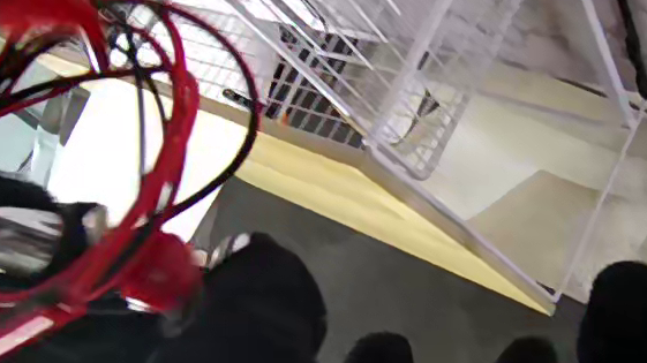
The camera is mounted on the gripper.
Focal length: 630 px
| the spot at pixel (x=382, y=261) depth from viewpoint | 35 in. |
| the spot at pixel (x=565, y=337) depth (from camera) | 27 in. |
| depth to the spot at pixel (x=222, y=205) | 44 in. |
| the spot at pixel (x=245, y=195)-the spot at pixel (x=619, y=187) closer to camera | The spot at pixel (x=619, y=187). |
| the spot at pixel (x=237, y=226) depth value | 43 in. |
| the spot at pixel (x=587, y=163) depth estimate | 31 in. |
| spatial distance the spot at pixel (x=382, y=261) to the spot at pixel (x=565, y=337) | 12 in. |
